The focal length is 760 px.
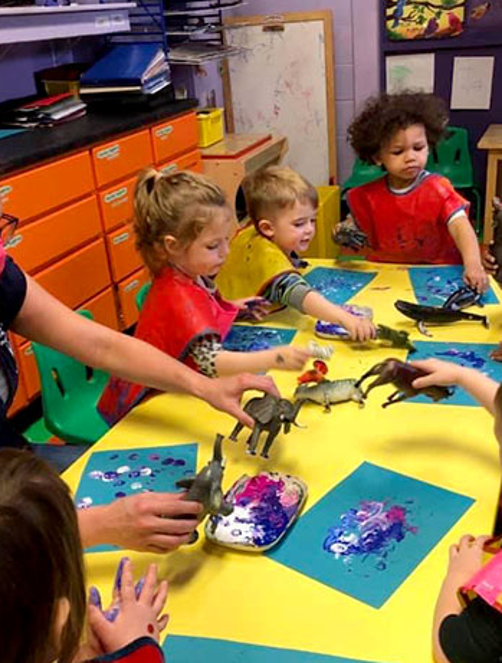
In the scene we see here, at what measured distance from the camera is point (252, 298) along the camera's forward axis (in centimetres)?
201

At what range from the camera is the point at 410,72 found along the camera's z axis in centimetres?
462

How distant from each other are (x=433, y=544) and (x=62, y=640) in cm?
62

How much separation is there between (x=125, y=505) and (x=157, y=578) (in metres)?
0.11

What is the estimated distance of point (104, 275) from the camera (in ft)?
10.9

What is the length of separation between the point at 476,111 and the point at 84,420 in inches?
141

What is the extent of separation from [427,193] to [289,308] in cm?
76

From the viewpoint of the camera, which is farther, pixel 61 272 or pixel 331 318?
pixel 61 272

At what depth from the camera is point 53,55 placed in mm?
3858

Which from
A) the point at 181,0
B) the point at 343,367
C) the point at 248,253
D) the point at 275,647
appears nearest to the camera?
the point at 275,647

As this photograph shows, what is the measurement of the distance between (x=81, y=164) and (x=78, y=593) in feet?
8.70

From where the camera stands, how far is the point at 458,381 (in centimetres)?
139

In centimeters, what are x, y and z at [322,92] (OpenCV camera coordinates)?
(44, -146, 474)

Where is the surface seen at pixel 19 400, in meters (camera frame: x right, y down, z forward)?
(-0.87, 0.26, 2.82)

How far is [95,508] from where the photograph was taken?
1.06 m

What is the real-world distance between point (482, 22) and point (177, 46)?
1.74 metres

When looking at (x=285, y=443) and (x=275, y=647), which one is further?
(x=285, y=443)

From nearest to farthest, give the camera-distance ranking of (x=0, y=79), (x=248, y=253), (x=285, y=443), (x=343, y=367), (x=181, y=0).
(x=285, y=443) → (x=343, y=367) → (x=248, y=253) → (x=0, y=79) → (x=181, y=0)

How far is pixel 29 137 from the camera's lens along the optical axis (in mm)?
3053

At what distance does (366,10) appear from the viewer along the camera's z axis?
179 inches

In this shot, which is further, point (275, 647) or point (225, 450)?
point (225, 450)

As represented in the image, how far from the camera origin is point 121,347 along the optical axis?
1.50m

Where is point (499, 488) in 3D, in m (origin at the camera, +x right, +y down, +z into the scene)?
(0.39, 0.25, 1.19)
